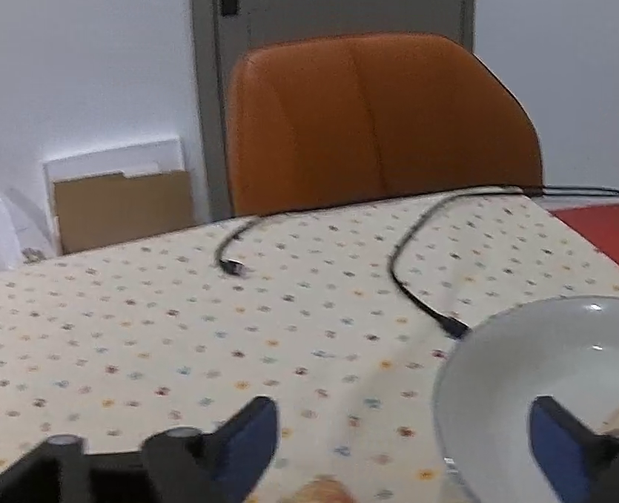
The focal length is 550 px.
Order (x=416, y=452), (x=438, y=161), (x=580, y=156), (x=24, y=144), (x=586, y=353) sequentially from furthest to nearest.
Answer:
1. (x=24, y=144)
2. (x=580, y=156)
3. (x=438, y=161)
4. (x=586, y=353)
5. (x=416, y=452)

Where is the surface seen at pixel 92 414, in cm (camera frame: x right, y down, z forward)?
(-13.6, 9.6, 31.1)

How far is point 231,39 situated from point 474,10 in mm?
765

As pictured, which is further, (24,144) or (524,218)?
(24,144)

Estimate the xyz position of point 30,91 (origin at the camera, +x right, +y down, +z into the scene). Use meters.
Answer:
(-0.858, -0.478, 1.474)

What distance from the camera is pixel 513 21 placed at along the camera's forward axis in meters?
1.383

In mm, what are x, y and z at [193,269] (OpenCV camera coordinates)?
(-99, 15, 465)

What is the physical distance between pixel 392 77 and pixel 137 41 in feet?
3.489

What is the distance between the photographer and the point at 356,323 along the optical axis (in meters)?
0.375

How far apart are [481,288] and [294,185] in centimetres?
26.5

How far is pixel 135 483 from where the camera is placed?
9.1 cm

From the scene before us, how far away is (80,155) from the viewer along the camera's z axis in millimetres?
1576

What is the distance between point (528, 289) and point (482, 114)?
0.410 m

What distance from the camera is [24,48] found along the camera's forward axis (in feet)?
4.645

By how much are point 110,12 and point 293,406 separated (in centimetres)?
149.0

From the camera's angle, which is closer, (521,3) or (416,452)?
(416,452)

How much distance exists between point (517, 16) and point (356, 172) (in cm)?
100.1

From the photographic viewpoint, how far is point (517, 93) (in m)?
1.435

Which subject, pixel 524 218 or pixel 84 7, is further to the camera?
pixel 84 7

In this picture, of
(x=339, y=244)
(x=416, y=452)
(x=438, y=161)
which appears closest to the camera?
(x=416, y=452)

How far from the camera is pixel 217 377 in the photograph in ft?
1.091

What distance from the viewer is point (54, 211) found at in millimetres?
1584

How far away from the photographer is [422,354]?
337mm
